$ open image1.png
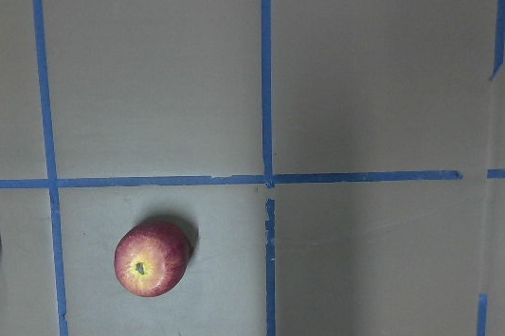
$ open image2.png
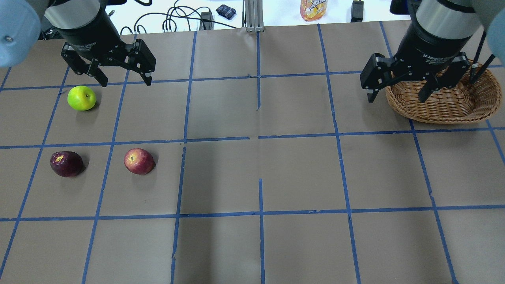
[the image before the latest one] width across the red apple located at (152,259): 3.2 inches
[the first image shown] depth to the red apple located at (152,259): 17.1 inches
